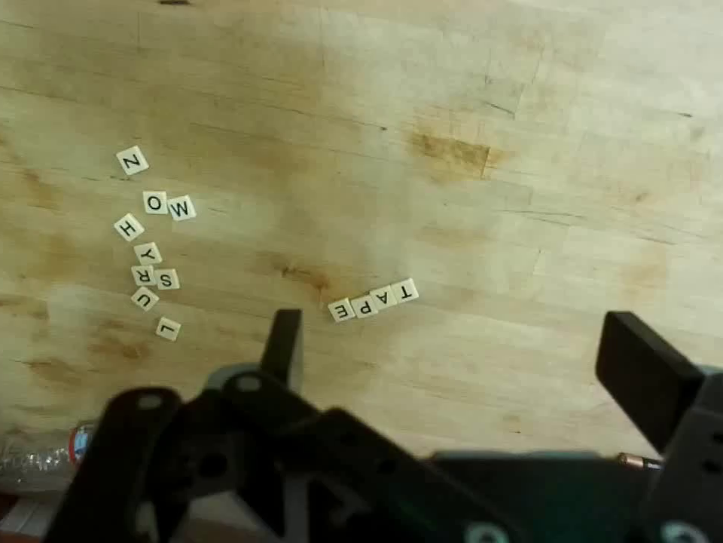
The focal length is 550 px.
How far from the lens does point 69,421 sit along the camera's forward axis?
1.850 ft

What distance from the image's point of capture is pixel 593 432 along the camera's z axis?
1.687 ft

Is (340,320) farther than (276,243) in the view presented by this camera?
Yes

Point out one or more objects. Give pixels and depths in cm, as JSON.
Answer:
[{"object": "tile", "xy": [382, 296], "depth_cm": 46.5}, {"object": "wooden table", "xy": [575, 182], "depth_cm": 40.8}]

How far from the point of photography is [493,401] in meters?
0.507

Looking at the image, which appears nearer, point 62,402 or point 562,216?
point 562,216

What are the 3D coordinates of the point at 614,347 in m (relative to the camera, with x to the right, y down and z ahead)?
(0.069, 0.021, 0.154)

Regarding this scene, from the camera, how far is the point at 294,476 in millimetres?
94

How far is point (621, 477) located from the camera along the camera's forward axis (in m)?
0.092

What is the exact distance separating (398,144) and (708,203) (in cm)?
22.7

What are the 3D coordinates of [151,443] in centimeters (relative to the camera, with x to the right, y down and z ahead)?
(-3.6, 3.0, 9.4)

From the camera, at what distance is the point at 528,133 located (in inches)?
15.52

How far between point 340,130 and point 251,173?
0.256 feet

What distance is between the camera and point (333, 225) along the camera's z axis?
17.33 inches

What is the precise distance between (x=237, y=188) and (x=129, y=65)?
115 mm

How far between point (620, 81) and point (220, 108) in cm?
27.7

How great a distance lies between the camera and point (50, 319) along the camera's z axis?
19.89 inches
